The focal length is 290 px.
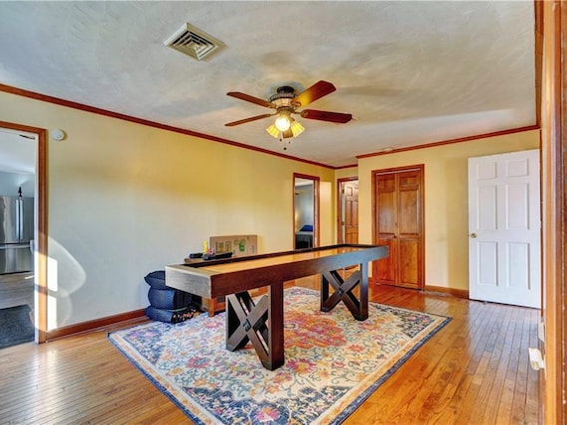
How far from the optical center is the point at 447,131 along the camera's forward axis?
4.19 meters

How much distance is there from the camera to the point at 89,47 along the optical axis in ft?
6.56

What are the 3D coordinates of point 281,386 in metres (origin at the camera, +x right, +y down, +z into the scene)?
(-0.02, 1.24, 2.10)

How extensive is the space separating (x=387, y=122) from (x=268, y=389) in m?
3.22

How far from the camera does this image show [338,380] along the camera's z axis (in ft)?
7.21

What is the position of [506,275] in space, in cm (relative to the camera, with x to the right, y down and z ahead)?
(296, 84, 405)

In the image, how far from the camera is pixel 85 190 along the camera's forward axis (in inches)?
121

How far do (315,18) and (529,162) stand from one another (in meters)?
3.63

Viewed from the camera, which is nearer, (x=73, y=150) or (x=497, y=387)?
(x=497, y=387)

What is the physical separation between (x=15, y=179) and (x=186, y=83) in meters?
6.93

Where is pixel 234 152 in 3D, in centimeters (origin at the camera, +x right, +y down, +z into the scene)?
(-78, -95, 465)

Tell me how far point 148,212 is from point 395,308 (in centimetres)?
339

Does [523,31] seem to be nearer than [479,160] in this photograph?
Yes

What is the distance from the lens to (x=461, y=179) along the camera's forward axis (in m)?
4.61

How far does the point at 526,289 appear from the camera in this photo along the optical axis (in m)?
3.91

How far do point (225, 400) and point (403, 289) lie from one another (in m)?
3.92

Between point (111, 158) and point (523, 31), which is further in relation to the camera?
point (111, 158)

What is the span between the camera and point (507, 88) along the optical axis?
2790 millimetres

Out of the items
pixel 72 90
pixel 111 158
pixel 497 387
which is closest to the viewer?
pixel 497 387

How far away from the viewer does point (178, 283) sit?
1.98 metres

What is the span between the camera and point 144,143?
353 cm

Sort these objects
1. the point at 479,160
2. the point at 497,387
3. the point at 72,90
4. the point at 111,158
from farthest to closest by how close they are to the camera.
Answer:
1. the point at 479,160
2. the point at 111,158
3. the point at 72,90
4. the point at 497,387

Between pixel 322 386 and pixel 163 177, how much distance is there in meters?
2.95
